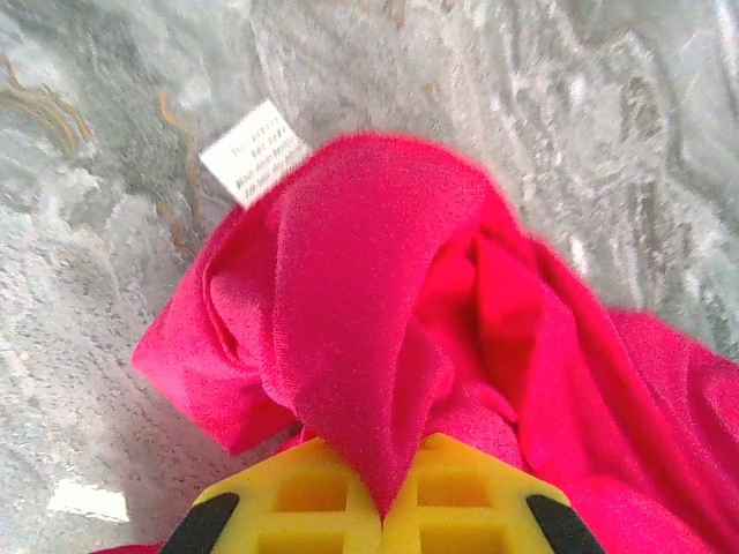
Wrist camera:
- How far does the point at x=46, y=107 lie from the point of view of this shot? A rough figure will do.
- I'd estimate 6 in.
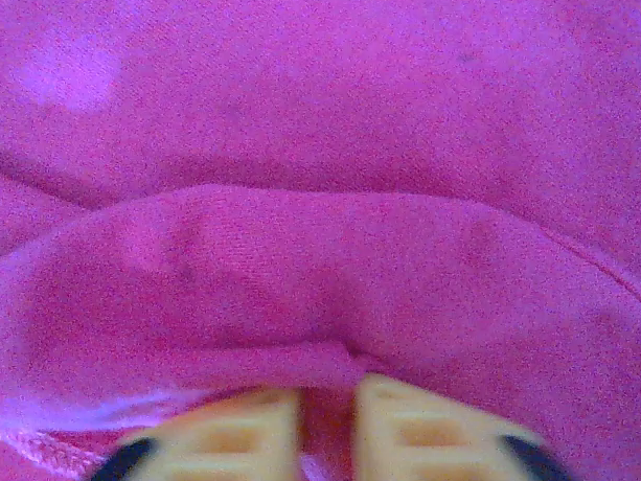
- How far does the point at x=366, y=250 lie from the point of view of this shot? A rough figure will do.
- I'd estimate 3 in.
